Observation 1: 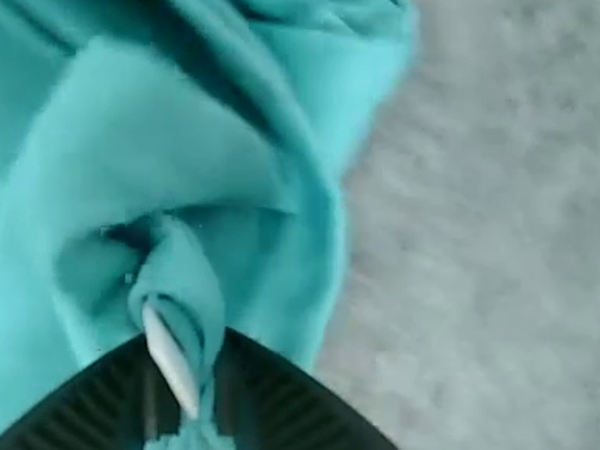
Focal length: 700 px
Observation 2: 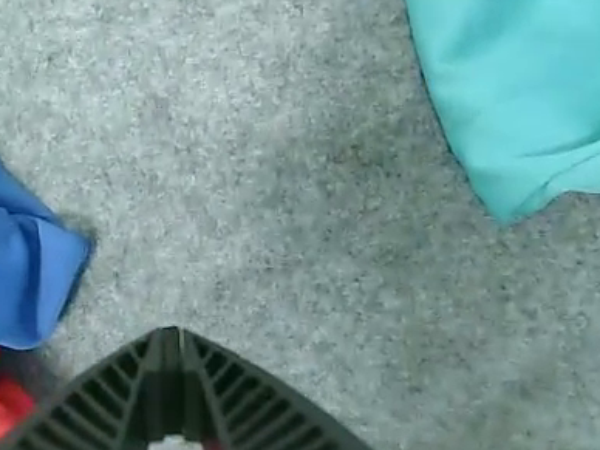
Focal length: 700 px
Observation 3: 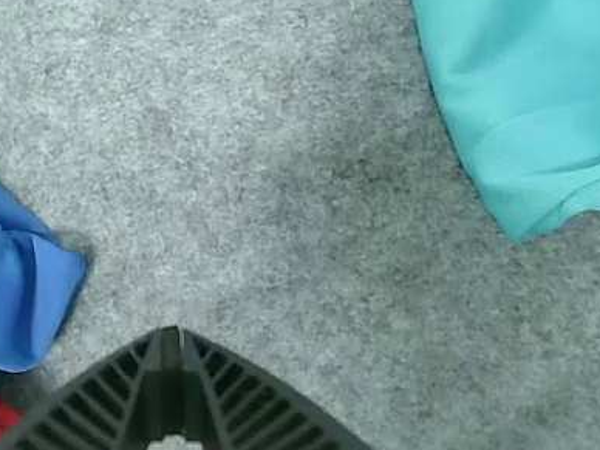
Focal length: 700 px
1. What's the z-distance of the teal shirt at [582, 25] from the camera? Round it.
26 centimeters
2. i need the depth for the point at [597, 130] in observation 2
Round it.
24 centimeters
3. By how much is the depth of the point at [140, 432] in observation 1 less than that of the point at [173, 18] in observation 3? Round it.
17 centimeters
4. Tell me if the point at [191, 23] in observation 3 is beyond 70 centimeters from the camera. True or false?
False
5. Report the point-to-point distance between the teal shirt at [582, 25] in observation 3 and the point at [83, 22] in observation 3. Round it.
19 centimeters
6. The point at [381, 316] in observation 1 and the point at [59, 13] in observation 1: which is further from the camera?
The point at [381, 316] in observation 1
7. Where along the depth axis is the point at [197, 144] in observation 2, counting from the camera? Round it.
28 centimeters
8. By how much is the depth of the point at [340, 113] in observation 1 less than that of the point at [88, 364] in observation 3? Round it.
12 centimeters
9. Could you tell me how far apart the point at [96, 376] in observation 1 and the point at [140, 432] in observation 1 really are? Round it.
1 centimeter
